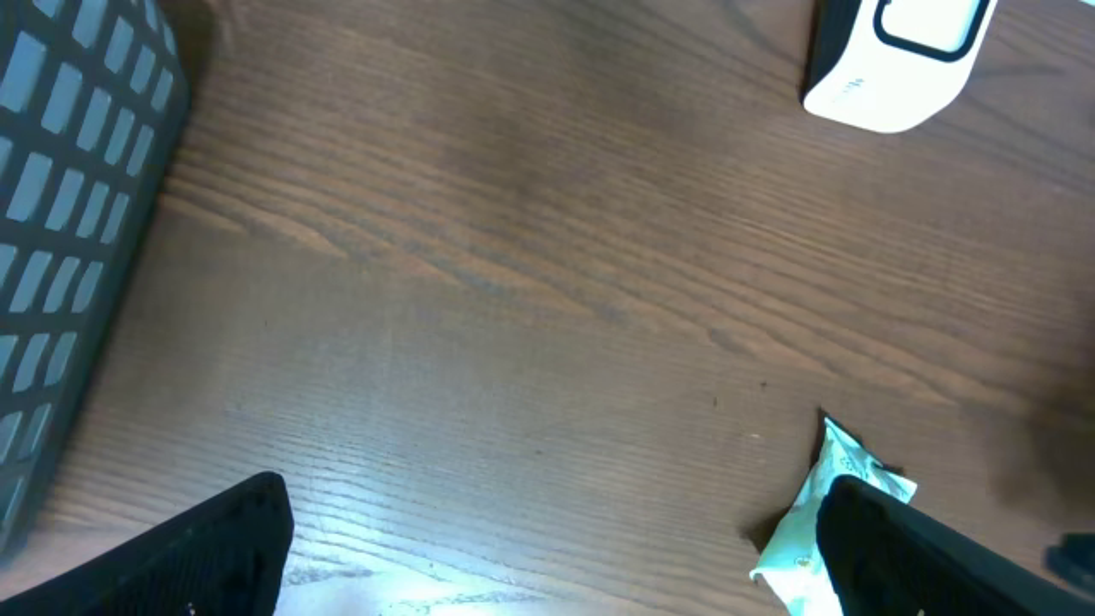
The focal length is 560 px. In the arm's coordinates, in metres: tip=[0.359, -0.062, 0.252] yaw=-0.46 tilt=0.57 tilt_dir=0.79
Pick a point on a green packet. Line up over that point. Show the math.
Green packet: at (793, 570)
Going straight down, the gripper lands at: (466, 395)
Gap right in the picture ≈ 0.223 m
Gap up in the picture ≈ -0.119 m
Picture right, in the arm's axes = (cos(yaw), sin(yaw)) = (cos(-0.46), sin(-0.46)) = (0.896, -0.444)
Picture up, in the arm's axes = (-sin(yaw), cos(yaw)) = (0.444, 0.896)
Move = gap right × picture right + gap up × picture up = 0.223 × (0.896, -0.444) + (-0.119) × (0.444, 0.896) = (0.147, -0.206) m
Target = tip + move = (0.359, -0.062) + (0.147, -0.206) = (0.506, -0.268) m
Distance to move = √(0.147² + (-0.206)²) = 0.253 m
Lined up before the move (within 0.02 m)? 0.253 ≥ 0.02, so no
